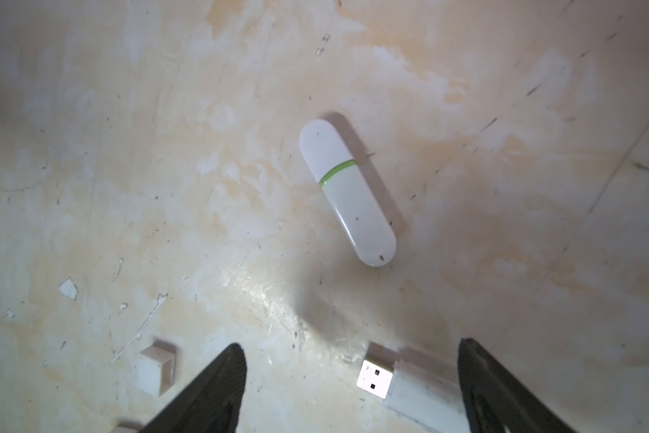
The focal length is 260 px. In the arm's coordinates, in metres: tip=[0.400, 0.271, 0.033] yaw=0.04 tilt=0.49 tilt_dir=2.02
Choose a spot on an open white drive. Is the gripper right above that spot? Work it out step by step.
Open white drive: at (420, 388)
Where the gripper would land: (359, 334)
Gap right in the picture ~ 0.025 m
Gap up in the picture ~ -0.015 m
Picture right, in the arm's axes = (cos(yaw), sin(yaw)) = (cos(0.04), sin(0.04)) = (0.999, 0.040)
Picture up, in the arm's axes = (-sin(yaw), cos(yaw)) = (-0.040, 0.999)
Move = gap right * picture right + gap up * picture up = 0.025 * (0.999, 0.040) + (-0.015) * (-0.040, 0.999) = (0.026, -0.014) m
Target = tip + move = (0.400, 0.271) + (0.026, -0.014) = (0.426, 0.257) m
Distance to move = sqrt(0.026**2 + (-0.014)**2) = 0.030 m
Lined up (within 0.02 m)? 0.030 >= 0.02, so no
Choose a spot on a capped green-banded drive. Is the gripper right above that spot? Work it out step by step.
Capped green-banded drive: at (345, 190)
Where the gripper would land: (359, 334)
Gap right in the picture ~ -0.005 m
Gap up in the picture ~ 0.058 m
Picture right, in the arm's axes = (cos(yaw), sin(yaw)) = (cos(0.04), sin(0.04)) = (0.999, 0.040)
Picture up, in the arm's axes = (-sin(yaw), cos(yaw)) = (-0.040, 0.999)
Move = gap right * picture right + gap up * picture up = -0.005 * (0.999, 0.040) + 0.058 * (-0.040, 0.999) = (-0.007, 0.058) m
Target = tip + move = (0.400, 0.271) + (-0.007, 0.058) = (0.393, 0.329) m
Distance to move = sqrt((-0.007)**2 + 0.058**2) = 0.058 m
Lined up (within 0.02 m)? 0.058 >= 0.02, so no
